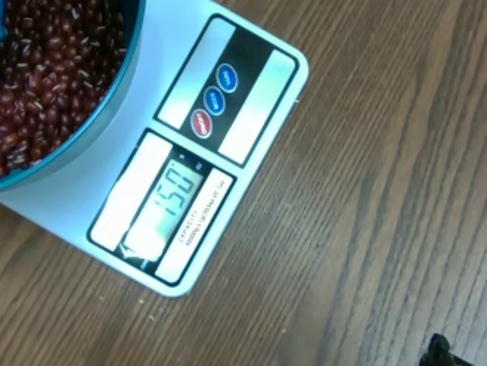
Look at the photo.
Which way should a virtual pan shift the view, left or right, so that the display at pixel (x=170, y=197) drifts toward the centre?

left

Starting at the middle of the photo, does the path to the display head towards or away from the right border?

away from

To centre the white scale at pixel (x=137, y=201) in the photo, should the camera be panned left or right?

left

